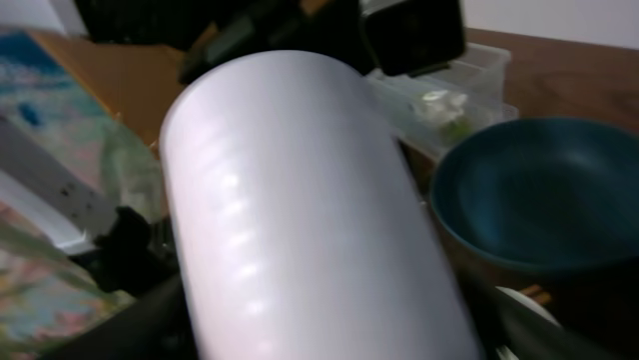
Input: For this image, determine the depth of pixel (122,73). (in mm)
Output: 811
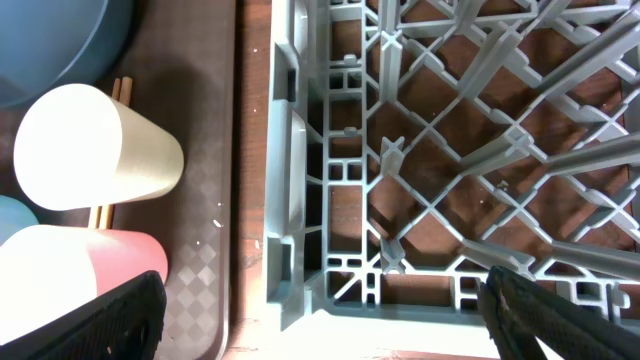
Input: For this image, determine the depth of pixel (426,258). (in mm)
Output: 230
